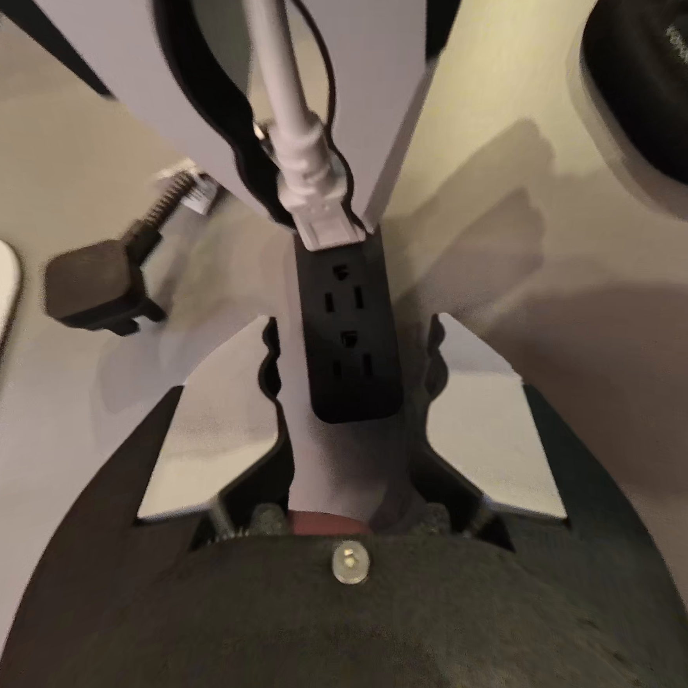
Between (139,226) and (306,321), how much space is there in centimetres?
9.0

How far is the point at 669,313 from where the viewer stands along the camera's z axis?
132 mm

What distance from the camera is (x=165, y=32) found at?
0.061m

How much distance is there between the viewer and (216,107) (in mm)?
77

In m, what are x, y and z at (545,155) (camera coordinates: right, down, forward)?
(0.097, -0.091, 0.148)

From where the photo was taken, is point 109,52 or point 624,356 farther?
point 624,356

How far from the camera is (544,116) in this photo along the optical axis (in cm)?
15.0

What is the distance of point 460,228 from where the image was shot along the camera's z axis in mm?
151

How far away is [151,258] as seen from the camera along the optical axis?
0.178 m

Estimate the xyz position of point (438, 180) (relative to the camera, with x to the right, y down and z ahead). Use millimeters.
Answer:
(47, -82, 156)

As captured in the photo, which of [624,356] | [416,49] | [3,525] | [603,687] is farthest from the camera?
[3,525]

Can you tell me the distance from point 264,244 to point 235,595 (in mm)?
153

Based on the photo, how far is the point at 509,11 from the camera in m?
0.159

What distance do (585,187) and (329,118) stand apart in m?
0.137

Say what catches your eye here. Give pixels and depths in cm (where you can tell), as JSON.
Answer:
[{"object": "black power strip", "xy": [350, 333], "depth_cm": 13.1}, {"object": "braided cord", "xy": [169, 201]}, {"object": "pale table", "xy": [587, 434]}]

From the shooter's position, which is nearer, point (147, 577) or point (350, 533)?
point (147, 577)

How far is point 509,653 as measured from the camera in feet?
0.131

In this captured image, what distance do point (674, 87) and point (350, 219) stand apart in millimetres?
148
